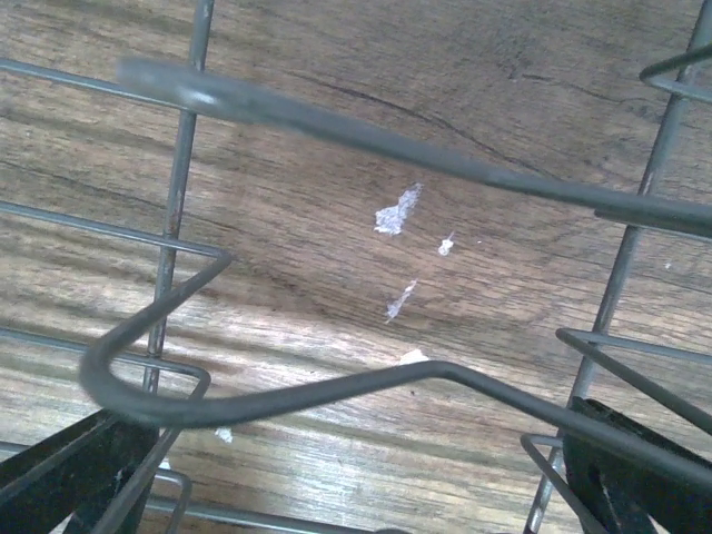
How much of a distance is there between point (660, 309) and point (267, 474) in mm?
133

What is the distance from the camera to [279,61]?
0.373 ft

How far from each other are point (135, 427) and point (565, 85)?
13.3cm

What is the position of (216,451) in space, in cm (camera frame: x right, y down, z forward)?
(-4.4, 5.9, 13.7)

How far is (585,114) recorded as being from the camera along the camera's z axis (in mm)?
118

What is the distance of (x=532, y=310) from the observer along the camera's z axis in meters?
0.130

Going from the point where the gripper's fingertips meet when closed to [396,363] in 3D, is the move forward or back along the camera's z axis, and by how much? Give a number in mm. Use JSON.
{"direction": "forward", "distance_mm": 37}

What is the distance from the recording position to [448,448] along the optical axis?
0.139m

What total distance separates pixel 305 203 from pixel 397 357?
5.4 cm

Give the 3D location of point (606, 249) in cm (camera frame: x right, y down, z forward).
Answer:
(7.4, -0.5, 12.6)

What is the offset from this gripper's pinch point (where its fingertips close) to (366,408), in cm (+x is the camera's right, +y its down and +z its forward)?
(0.2, 1.0, 4.0)

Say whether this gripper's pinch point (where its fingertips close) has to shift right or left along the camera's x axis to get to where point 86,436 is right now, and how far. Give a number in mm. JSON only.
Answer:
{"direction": "left", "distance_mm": 47}

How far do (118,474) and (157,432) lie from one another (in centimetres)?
1.4

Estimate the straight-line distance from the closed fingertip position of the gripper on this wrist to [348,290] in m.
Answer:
0.042

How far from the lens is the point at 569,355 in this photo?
133 millimetres

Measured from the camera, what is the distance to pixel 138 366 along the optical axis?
130 millimetres

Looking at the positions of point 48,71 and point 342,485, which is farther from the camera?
point 342,485

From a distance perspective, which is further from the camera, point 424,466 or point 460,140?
point 424,466

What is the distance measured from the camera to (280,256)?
0.409 ft

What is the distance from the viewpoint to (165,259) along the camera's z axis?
0.122 metres

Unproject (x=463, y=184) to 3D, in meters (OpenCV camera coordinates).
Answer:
(0.031, -0.023, 0.121)

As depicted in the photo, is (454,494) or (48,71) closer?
(48,71)

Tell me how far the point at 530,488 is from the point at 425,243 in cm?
9.1

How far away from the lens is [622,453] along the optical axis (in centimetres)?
7.1

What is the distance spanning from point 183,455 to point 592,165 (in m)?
0.151
